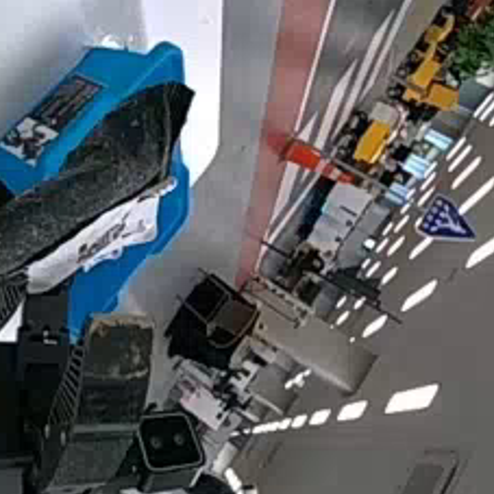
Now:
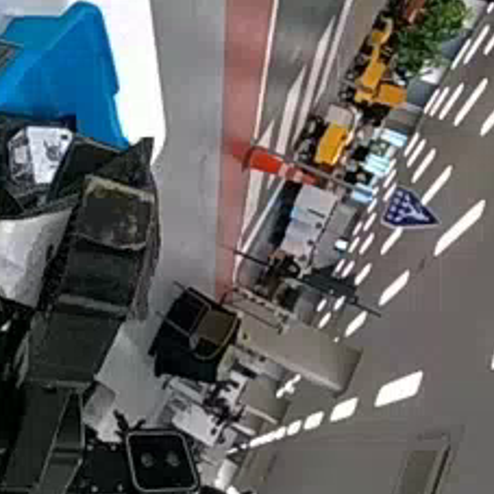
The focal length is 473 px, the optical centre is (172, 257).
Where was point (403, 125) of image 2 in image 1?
[450, 127]
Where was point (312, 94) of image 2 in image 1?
[359, 90]
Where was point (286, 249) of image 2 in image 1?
[312, 242]
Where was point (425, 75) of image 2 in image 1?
[481, 77]
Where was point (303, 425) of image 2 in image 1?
[309, 420]
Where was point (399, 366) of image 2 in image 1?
[414, 376]
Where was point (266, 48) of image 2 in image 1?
[319, 39]
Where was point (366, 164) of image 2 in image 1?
[405, 164]
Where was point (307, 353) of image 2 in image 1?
[323, 351]
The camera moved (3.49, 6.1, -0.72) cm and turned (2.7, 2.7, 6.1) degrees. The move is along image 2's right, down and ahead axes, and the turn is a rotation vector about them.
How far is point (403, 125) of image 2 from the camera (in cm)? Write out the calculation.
Match in image 1: (450, 127)
Lens distortion: small
Without the rotation = (450, 127) rotated by (-2.7, -2.7, -6.1) degrees = (404, 127)
Disparity in y = 127 - 125 = 2 px, too small to triangulate
Estimated depth ~ 975.7 cm
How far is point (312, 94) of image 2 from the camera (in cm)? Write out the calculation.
Match in image 1: (359, 90)
Lens distortion: small
Without the rotation = (359, 90) rotated by (-2.7, -2.7, -6.1) degrees = (314, 100)
Disparity in y = 100 - 94 = 6 px, too small to triangulate
Estimated depth ~ 680.8 cm
